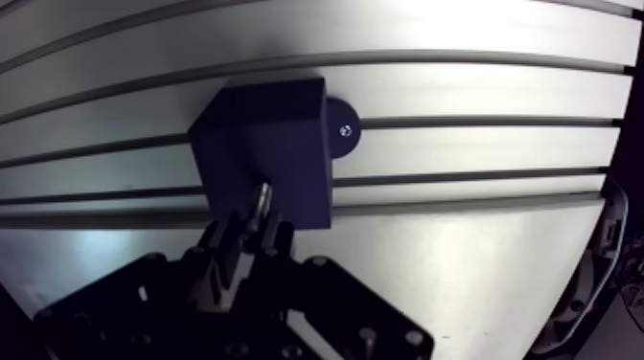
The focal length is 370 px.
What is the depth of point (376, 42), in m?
0.226
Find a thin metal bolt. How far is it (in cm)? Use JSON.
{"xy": [345, 129], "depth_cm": 25.1}
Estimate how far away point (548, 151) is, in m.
0.265
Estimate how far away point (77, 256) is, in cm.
34.9
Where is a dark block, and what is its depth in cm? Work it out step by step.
Position in the image: (258, 130)
Endpoints: (196, 162), (328, 152)
Size in the image = √((328 - 196)² + (162 - 152)²) = 132 px
Real size ≈ 7.5 cm
Depth = focal length · real size / size in the image = 370 · 7.5 / 132 = 21.0 cm
